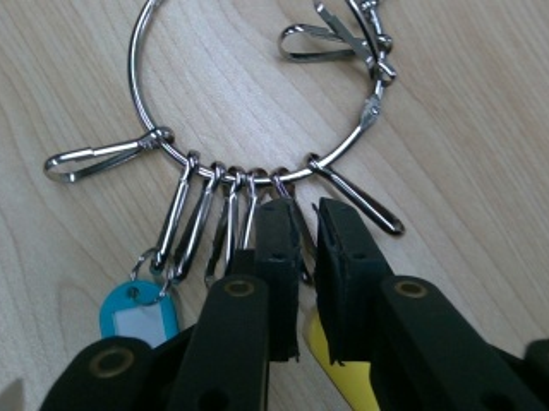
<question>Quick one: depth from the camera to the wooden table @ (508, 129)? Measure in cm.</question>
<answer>About 13.1cm</answer>
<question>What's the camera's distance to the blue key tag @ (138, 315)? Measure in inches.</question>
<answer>About 4.3in</answer>
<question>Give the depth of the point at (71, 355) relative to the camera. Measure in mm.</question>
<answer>About 108mm</answer>
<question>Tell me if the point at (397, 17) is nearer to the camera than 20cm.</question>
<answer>Yes</answer>
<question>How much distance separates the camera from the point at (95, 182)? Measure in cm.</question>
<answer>About 11.4cm</answer>
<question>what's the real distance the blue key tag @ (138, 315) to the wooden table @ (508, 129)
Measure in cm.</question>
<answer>About 13.8cm</answer>
